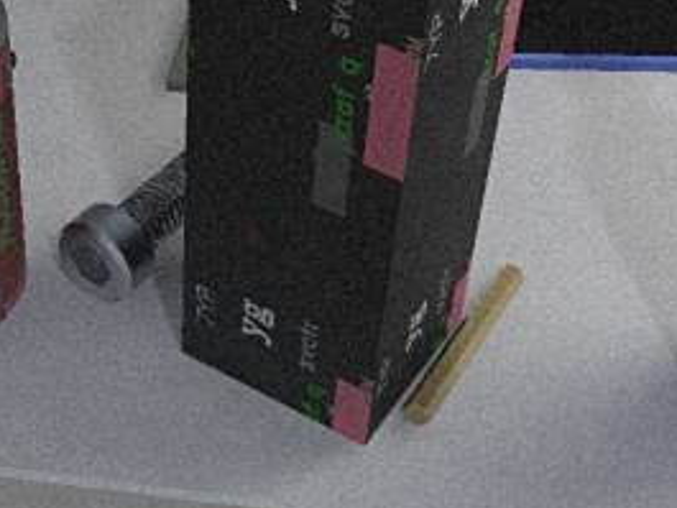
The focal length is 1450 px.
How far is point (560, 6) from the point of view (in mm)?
624

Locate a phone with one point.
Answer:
(655, 19)

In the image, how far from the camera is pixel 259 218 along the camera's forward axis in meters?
0.42

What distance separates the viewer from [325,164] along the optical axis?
1.279 ft

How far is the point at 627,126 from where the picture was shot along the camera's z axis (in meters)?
0.58

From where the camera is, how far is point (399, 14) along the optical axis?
345 mm

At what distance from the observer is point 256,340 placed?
452 mm

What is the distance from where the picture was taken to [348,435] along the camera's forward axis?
45.5 cm

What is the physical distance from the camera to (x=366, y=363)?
1.412 feet
